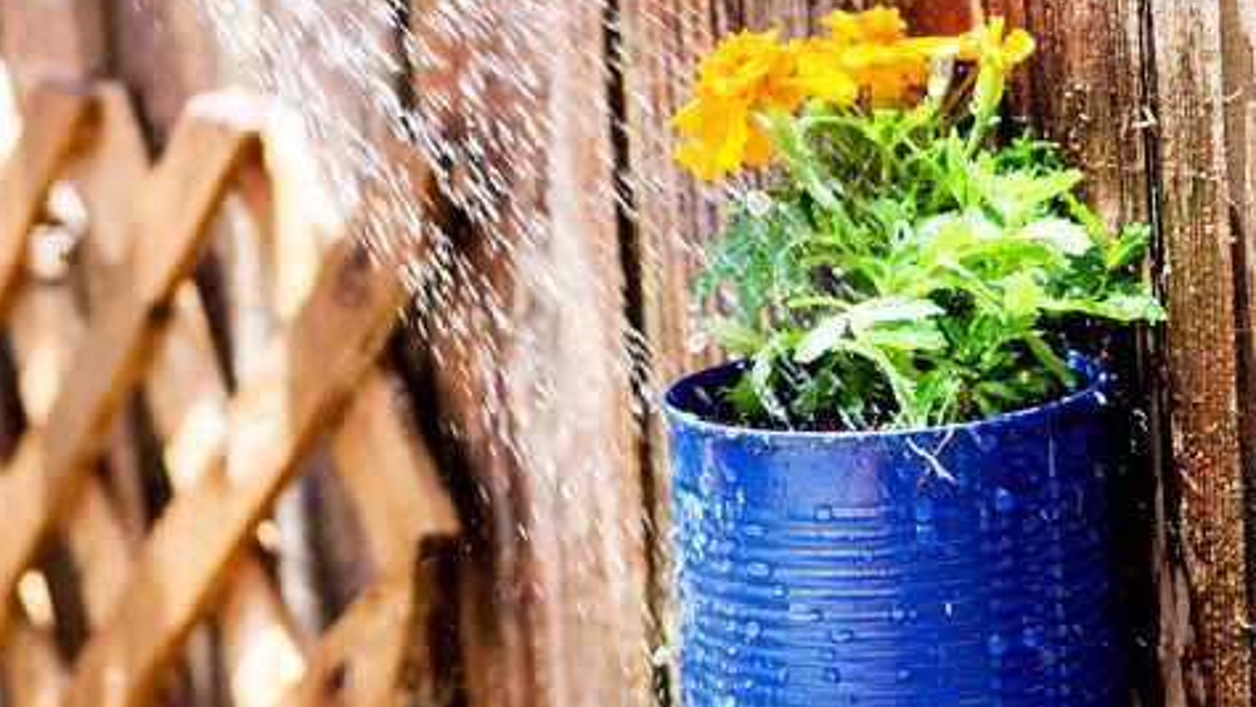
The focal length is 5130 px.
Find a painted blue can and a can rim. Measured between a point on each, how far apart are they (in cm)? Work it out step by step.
Painted blue can: pixel (904, 673), depth ≈ 105.5 cm
Can rim: pixel (886, 432), depth ≈ 105.2 cm
Offset across the image ≈ 5.0 cm
Depth offset = 105.5 - 105.2 = 0.3 cm
Straight-line distance = sqrt(offset across the image^2 + depth offset^2) = sqrt(5.0^2 + 0.3^2) = 5.0 cm
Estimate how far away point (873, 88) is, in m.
1.108
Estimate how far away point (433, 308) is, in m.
1.384
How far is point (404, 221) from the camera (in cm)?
138.8
